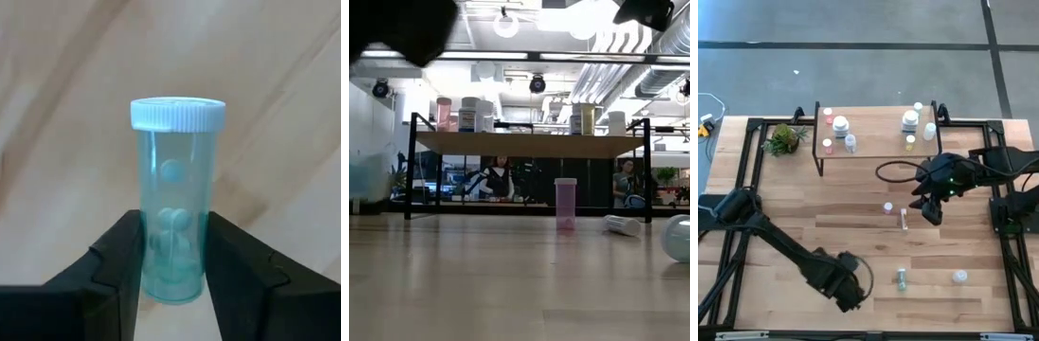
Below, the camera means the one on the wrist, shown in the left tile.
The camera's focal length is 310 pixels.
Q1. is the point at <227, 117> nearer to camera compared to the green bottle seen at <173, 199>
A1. No.

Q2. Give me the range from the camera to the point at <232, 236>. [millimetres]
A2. 85mm.

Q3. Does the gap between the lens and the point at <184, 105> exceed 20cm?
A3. No.

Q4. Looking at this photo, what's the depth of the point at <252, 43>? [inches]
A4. 5.6in.

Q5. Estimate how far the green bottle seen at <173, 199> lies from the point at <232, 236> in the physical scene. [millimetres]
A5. 20mm.

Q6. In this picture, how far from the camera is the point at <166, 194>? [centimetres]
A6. 9.2cm.

